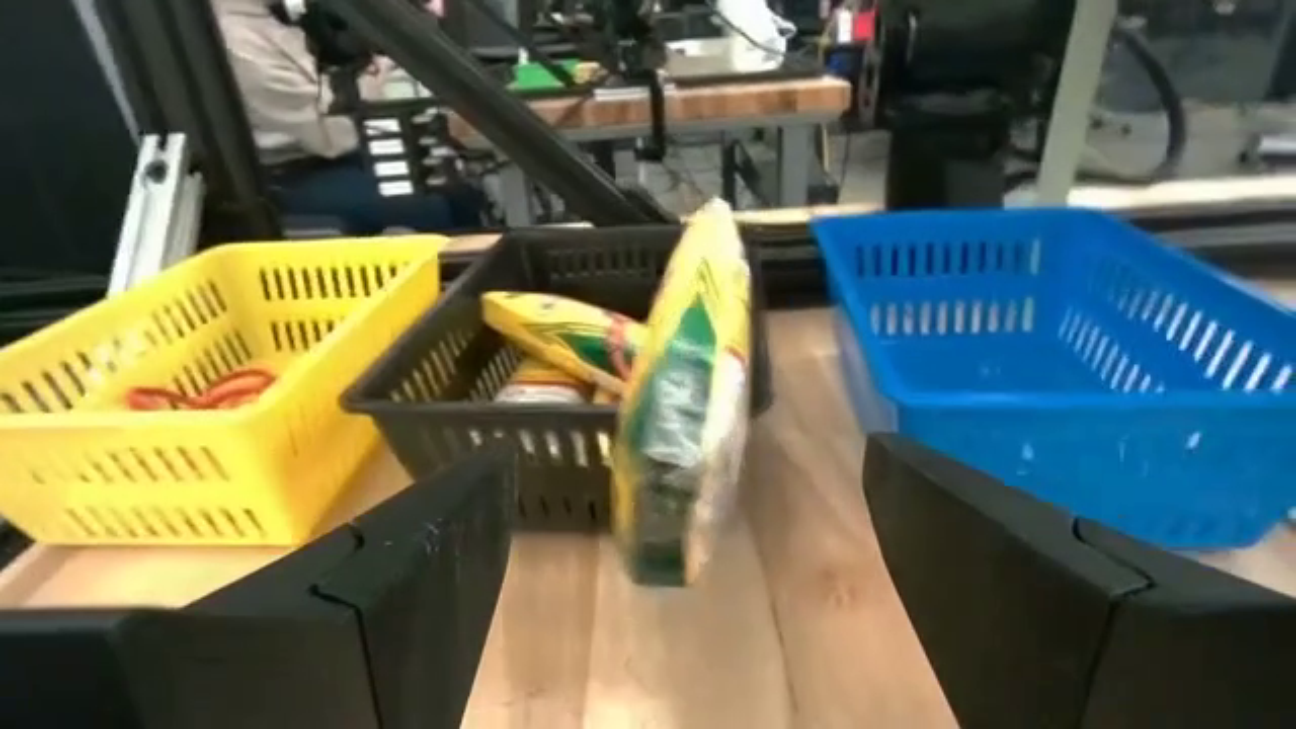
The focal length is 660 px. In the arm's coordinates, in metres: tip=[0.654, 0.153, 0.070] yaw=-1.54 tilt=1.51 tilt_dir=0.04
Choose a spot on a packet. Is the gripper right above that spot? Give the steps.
Packet: pixel (679, 397)
Where the gripper would land: (709, 471)
Offset right in the picture ≈ -0.004 m
Offset up in the picture ≈ 0.013 m
Picture right, in the arm's axes = (cos(yaw), sin(yaw)) = (cos(-1.54), sin(-1.54)) = (0.031, -1.000)
Picture up, in the arm's axes = (-sin(yaw), cos(yaw)) = (1.000, 0.031)
Move = offset right × picture right + offset up × picture up = -0.004 × (0.031, -1.000) + 0.013 × (1.000, 0.031) = (0.013, 0.004) m
Target = tip + move = (0.654, 0.153) + (0.013, 0.004) = (0.667, 0.157) m
Distance to move = √(0.013² + 0.004²) = 0.014 m
Lined up (within 0.02 m)? 0.014 < 0.02, so yes
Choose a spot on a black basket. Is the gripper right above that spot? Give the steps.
Black basket: pixel (547, 416)
Where the gripper would land: (709, 471)
Offset right in the picture ≈ -0.037 m
Offset up in the picture ≈ 0.053 m
Picture right, in the arm's axes = (cos(yaw), sin(yaw)) = (cos(-1.54), sin(-1.54)) = (0.031, -1.000)
Picture up, in the arm's axes = (-sin(yaw), cos(yaw)) = (1.000, 0.031)
Move = offset right × picture right + offset up × picture up = -0.037 × (0.031, -1.000) + 0.053 × (1.000, 0.031) = (0.052, 0.039) m
Target = tip + move = (0.654, 0.153) + (0.052, 0.039) = (0.706, 0.192) m
Distance to move = √(0.052² + 0.039²) = 0.065 m
Lined up (within 0.02 m)? 0.065 ≥ 0.02, so no
